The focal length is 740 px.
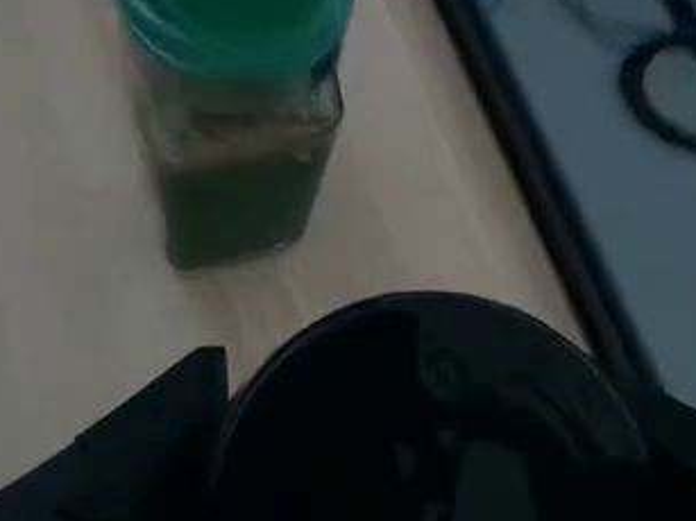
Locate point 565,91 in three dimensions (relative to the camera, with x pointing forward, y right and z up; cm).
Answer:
(142.3, 41.3, 32.2)

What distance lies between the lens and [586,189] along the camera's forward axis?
1.363m

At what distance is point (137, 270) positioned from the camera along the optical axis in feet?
1.221

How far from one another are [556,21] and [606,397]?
59.96 inches

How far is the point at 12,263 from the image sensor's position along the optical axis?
1.188ft

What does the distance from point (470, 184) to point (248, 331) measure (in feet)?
0.497

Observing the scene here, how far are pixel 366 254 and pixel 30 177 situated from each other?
0.181m

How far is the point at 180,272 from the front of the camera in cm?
37.6

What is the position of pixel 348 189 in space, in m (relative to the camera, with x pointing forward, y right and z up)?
(0.408, -0.001, 0.039)

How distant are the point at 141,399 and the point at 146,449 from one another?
1.4 centimetres

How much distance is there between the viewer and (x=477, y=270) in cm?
40.4

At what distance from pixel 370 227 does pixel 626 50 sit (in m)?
1.270

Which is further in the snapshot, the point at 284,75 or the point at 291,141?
the point at 291,141

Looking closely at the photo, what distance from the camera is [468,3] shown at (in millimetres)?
445

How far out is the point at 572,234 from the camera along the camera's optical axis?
408 millimetres

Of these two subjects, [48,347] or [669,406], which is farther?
[48,347]

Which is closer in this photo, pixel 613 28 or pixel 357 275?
pixel 357 275

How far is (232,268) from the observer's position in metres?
0.381

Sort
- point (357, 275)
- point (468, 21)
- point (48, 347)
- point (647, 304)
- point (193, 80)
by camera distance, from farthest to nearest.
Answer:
point (647, 304)
point (468, 21)
point (357, 275)
point (48, 347)
point (193, 80)

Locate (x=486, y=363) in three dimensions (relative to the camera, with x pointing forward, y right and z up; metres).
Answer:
(0.081, 0.015, -0.011)

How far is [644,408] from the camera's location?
3.30 inches

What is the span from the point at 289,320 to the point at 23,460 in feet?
0.463

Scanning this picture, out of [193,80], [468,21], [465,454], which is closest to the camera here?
[465,454]
